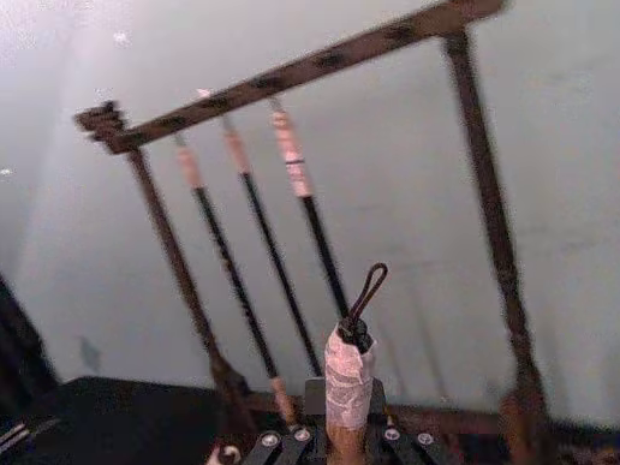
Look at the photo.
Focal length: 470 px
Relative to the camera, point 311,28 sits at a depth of 37cm.
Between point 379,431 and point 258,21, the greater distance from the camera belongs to point 258,21.
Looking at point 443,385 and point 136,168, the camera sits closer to point 136,168.
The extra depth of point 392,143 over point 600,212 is 6cm.
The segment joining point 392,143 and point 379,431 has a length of 28cm.
